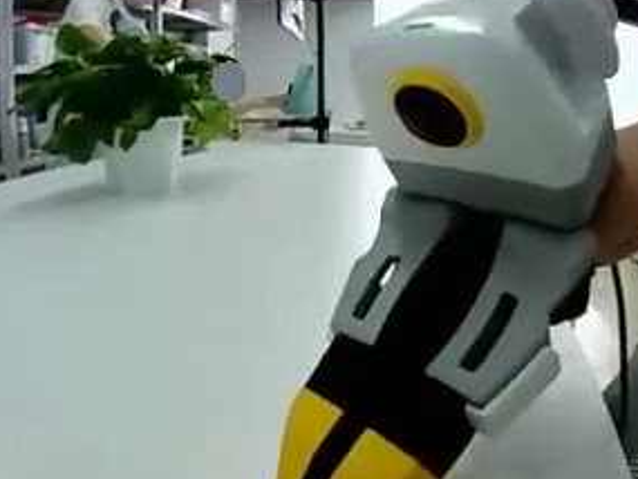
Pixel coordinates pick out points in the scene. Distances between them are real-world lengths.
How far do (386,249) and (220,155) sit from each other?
1274 millimetres

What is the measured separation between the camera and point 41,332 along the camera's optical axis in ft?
0.875

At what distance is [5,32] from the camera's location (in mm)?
1826

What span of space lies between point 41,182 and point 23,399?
3.102 feet

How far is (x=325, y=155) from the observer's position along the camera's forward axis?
1.455 meters

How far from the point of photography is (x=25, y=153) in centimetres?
221.6

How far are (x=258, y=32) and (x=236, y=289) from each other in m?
5.734

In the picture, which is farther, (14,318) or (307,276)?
(307,276)

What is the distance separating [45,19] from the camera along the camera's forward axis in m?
2.606

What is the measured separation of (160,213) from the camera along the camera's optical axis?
23.66 inches

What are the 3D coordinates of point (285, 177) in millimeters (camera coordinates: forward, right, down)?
(954, -66, -126)

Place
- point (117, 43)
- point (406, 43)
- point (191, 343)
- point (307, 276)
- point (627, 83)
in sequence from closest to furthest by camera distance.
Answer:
point (406, 43) → point (191, 343) → point (307, 276) → point (117, 43) → point (627, 83)

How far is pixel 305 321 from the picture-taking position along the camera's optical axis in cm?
30.5

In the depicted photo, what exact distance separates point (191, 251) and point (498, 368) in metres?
0.366

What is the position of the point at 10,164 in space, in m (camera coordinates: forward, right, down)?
(2.070, -1.564, -0.470)

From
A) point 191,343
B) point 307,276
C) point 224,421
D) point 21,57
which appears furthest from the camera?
point 21,57

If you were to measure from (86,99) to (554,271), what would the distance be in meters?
0.734

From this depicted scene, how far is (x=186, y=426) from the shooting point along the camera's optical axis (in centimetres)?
19.1

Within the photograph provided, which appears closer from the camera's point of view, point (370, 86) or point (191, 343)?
point (370, 86)

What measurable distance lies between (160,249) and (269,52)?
18.034ft

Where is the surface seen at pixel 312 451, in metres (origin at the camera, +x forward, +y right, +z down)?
(0.137, -0.001, 0.065)

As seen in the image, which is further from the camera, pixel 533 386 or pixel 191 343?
pixel 191 343

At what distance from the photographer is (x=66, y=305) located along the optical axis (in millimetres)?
309
